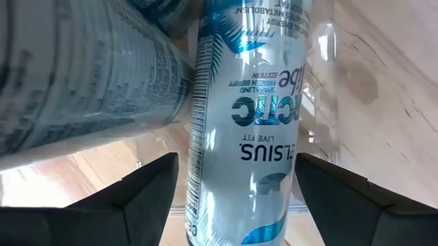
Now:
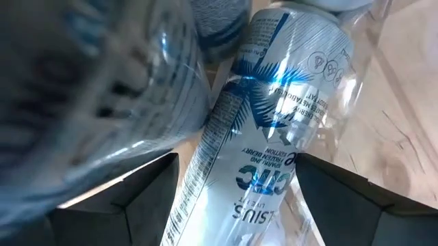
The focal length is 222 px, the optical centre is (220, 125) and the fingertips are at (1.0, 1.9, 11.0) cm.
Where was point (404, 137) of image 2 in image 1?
[355, 37]
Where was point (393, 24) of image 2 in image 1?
out of view
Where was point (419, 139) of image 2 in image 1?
[370, 34]
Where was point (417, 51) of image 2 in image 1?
out of view
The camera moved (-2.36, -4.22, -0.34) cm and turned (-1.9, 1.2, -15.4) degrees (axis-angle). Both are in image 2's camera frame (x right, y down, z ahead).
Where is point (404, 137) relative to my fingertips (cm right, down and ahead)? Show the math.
Same point in image 1: (355, 37)
Lens distortion: small
Corrected for the turn = (355, 37) rotated by (1.9, -1.2, 15.4) degrees = (370, 68)
Parallax in y = 68 - 137 = -69 px
Pixels from centre = 68 - 125 = -57 px
Depth = (focal length × move down - pixels from centre × move ahead) / parallax = (222 × (-4.22) - (-57) × (-0.34)) / (-69) = (-936.84 - 19.38) / (-69) = -956.22 / (-69) = 13.9 cm
Right of the camera ≈ 11.7 cm
Down from the camera ≈ 0.8 cm
Offset = (right, down, depth) - fingertips = (11.7, 0.8, 13.9) - (1.0, 1.9, 11.0) = (10.7, -1.1, 2.9) cm
Would the fingertips close on that exact spot? no
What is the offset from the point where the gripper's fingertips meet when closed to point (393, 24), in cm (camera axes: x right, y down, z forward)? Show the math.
Same point in image 1: out of view, so can't triangulate
Depth by eye ≈ 13.0 cm
Right of the camera = (x - centre x) × depth / focal length = (393 - 220) × 13.0 / 222 = 10.1 cm
Down from the camera = (y - centre y) × depth / focal length = (24 - 125) × 13.0 / 222 = -5.9 cm
Offset = (right, down, depth) - fingertips = (10.1, -5.9, 13.0) - (1.0, 1.9, 11.0) = (9.1, -7.8, 2.0) cm
Would the fingertips close on that exact spot? no
